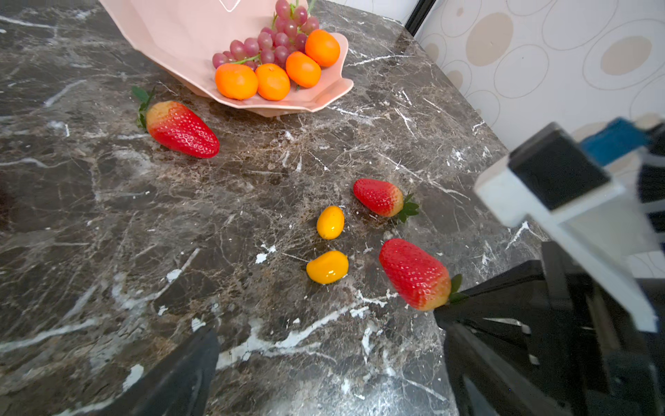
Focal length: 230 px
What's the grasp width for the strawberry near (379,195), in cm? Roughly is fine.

4 centimeters.

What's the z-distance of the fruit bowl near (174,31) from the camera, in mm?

260 millimeters.

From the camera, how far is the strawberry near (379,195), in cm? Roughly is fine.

26 centimeters.

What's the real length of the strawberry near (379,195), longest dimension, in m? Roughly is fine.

0.08 meters.

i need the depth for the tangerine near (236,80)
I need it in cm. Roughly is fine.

24 centimeters.

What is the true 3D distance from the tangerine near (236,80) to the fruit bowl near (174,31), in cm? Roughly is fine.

10 centimeters.

